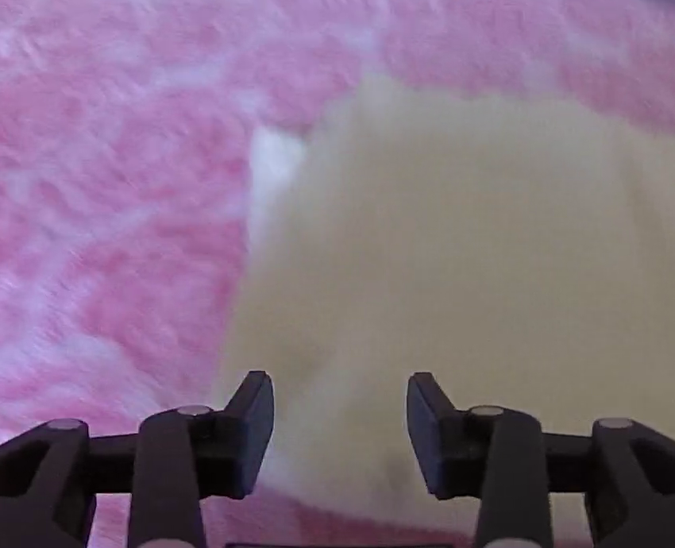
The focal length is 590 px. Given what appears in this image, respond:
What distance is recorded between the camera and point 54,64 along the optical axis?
0.396 meters

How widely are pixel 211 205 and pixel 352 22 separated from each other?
0.842ft

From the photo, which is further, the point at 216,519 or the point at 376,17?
the point at 376,17

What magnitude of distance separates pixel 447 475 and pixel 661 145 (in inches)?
14.05

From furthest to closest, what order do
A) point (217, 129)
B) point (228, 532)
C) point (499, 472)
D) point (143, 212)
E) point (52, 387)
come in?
1. point (217, 129)
2. point (143, 212)
3. point (52, 387)
4. point (228, 532)
5. point (499, 472)

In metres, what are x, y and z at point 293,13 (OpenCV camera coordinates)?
(-0.039, -0.227, 0.480)

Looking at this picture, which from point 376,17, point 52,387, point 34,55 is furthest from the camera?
point 376,17

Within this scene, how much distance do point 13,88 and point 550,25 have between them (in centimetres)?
48.8

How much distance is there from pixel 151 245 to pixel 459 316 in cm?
15.1

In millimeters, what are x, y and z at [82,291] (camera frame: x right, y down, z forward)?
(-118, 9, 257)

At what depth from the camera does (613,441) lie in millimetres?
88

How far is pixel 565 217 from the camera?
0.303m

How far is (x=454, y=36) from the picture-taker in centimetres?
48.0

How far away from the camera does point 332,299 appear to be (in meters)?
0.257

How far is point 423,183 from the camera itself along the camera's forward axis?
1.028 feet

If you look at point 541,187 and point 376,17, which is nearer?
point 541,187

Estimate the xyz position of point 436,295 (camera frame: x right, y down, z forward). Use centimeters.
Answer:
(4.4, 0.9, 26.2)

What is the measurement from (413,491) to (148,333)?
0.422 ft

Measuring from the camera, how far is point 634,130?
1.233ft

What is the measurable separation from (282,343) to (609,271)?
0.167m

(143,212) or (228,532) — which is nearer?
(228,532)

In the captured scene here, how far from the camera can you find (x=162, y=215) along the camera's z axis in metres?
0.298

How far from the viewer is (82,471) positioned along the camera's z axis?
8.6cm
